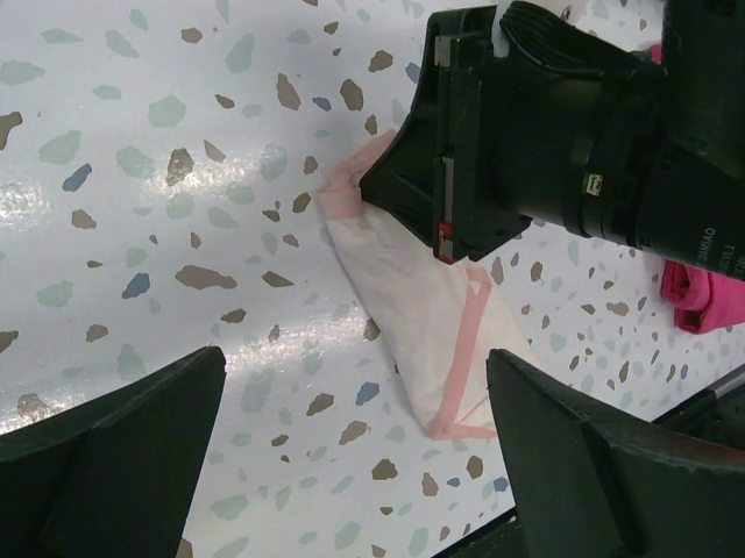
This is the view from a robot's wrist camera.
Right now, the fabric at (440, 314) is 164 mm from the gripper tips.
